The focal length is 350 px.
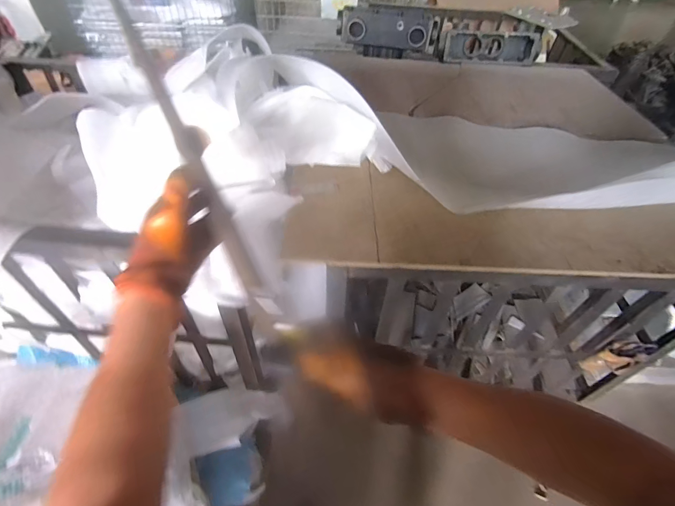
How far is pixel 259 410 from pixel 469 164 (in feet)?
3.306

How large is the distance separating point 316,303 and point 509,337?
100.7cm

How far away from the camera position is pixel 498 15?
7.188 feet

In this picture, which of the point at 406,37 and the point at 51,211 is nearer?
the point at 51,211

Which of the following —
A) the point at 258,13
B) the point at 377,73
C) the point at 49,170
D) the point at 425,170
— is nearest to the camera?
the point at 425,170

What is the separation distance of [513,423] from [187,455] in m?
0.943

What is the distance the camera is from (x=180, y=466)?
2.992 ft

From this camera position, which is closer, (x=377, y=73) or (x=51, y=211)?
(x=51, y=211)

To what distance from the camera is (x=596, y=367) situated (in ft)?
3.359

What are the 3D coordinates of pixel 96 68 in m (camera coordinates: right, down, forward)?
(-0.962, -0.736, 1.412)

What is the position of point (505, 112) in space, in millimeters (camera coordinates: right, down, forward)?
(582, -485, 1208)

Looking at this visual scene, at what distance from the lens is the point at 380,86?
1313mm

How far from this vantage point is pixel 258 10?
2416mm

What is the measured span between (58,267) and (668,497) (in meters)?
1.059

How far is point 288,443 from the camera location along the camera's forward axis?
117.3cm

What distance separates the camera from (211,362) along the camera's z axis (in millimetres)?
1083

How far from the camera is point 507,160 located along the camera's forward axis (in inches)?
43.60

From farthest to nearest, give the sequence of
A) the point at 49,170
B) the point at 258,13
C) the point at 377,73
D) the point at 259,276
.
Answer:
the point at 258,13 > the point at 377,73 > the point at 49,170 > the point at 259,276

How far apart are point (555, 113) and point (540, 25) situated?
1.150 meters

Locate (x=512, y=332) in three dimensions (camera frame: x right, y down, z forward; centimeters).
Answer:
(71.2, 32.0, 141.9)

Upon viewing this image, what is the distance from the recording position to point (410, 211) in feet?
2.599

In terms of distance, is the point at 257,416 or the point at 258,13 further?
the point at 258,13

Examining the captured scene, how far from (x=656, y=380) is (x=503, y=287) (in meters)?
0.755
